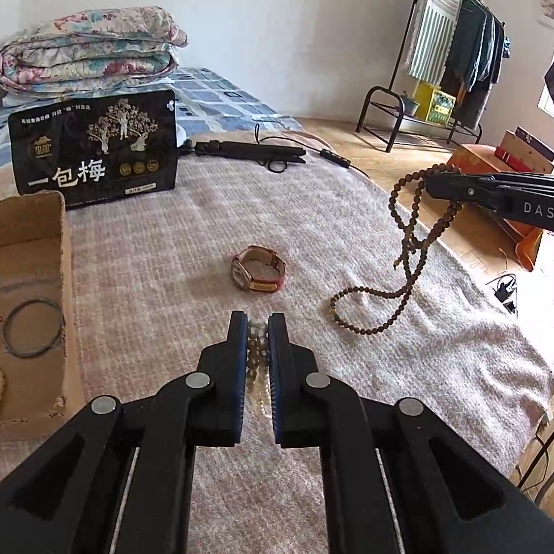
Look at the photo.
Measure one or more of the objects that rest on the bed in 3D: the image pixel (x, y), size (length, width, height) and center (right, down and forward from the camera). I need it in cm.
- red wristwatch: [241, 276], [5.7, 5.7, 2.1], [-2.0, -0.8, 33.3] cm

